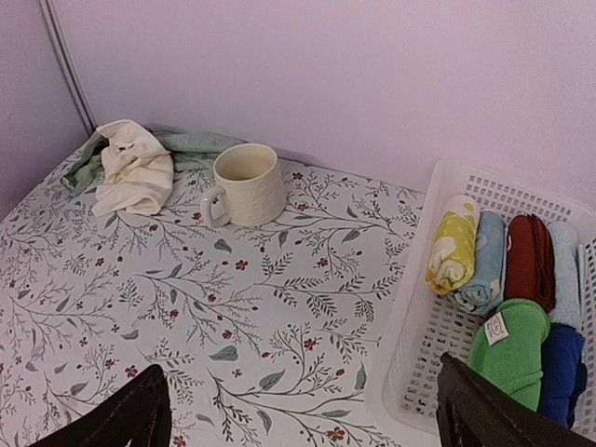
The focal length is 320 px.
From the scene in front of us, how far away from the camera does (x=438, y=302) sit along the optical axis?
35.2 cm

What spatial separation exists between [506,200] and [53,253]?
72.2 centimetres

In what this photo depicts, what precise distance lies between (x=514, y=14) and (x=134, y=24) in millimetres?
617

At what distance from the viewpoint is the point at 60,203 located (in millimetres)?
533

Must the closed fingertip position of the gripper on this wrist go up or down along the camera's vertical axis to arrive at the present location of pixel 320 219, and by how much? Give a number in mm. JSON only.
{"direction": "up", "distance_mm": 56}

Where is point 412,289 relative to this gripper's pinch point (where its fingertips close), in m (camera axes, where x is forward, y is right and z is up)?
(0.167, 0.096, -0.006)

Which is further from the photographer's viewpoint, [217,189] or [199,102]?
[199,102]

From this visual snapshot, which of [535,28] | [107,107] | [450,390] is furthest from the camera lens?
[107,107]

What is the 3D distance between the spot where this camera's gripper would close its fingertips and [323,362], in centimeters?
24.9

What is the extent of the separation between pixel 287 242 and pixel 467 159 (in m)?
0.290

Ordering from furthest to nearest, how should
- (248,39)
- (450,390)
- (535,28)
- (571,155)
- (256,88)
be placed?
(256,88)
(248,39)
(571,155)
(535,28)
(450,390)

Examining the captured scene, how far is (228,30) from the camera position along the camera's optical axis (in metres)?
0.423

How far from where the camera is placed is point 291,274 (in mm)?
401

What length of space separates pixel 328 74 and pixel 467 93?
195 millimetres

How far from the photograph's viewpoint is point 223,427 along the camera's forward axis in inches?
10.75

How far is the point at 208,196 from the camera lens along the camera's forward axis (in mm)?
404

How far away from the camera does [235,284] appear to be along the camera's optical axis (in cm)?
39.5

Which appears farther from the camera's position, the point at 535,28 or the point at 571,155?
the point at 571,155

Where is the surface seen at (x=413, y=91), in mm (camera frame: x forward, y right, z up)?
(383, 153, 174)

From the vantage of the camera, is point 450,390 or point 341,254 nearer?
point 450,390

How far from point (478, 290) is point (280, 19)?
0.431 m

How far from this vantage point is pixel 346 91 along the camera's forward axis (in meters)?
0.427

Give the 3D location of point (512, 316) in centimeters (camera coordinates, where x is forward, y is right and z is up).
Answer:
(26.1, 21.5, -9.5)

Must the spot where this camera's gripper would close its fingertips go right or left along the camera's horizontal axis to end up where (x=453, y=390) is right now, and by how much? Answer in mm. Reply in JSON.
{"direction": "right", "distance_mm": 47}

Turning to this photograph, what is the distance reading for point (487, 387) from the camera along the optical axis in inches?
2.69

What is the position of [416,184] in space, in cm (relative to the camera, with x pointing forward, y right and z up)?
(48.7, 18.9, 5.9)

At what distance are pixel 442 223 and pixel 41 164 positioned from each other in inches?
36.17
